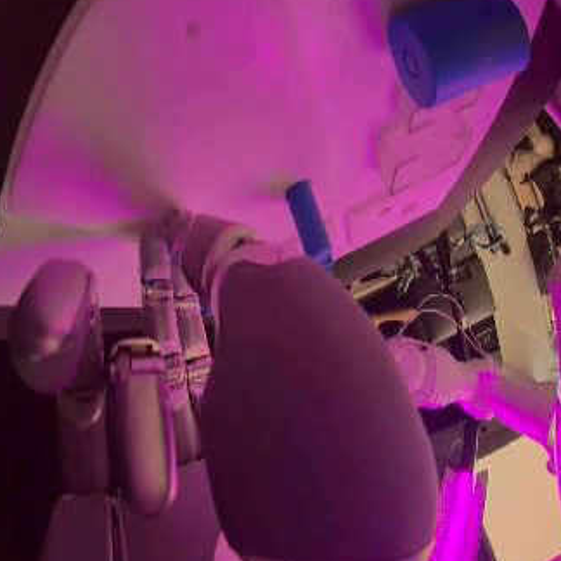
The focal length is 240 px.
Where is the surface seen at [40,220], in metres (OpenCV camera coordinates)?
(-0.101, -0.026, 0.065)

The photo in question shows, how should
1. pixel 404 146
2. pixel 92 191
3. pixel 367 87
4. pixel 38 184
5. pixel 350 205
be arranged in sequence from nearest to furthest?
pixel 38 184, pixel 92 191, pixel 367 87, pixel 404 146, pixel 350 205

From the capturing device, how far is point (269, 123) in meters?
0.098

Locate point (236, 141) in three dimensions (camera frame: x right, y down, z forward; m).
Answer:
(-0.018, -0.050, 0.098)

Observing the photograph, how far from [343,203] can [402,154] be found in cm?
7.1

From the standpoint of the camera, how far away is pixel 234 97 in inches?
3.13

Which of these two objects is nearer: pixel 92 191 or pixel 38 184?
pixel 38 184

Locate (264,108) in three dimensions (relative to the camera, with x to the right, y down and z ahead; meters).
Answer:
(-0.005, -0.058, 0.090)

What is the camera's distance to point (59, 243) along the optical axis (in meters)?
0.082

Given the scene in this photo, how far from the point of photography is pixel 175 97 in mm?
67

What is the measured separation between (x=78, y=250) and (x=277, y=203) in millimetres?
126

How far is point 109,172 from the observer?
0.074 metres

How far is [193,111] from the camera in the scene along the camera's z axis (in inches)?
2.96

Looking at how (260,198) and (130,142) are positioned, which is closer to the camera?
(130,142)

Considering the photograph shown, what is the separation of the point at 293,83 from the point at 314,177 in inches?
2.65

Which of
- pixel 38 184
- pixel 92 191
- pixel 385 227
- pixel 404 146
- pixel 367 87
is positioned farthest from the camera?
pixel 385 227

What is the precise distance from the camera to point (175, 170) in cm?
9.4

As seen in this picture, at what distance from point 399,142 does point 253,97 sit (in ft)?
0.321

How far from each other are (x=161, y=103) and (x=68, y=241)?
7.6 cm

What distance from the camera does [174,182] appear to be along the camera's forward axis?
0.325ft

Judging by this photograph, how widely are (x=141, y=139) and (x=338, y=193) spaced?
0.147 m

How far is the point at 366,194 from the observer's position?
0.206m
